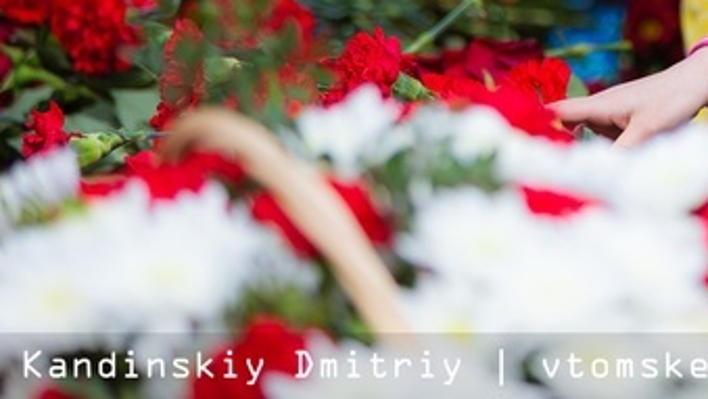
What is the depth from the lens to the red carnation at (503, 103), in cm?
246.9
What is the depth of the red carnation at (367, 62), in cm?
261.2
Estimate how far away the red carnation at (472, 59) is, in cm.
301.8
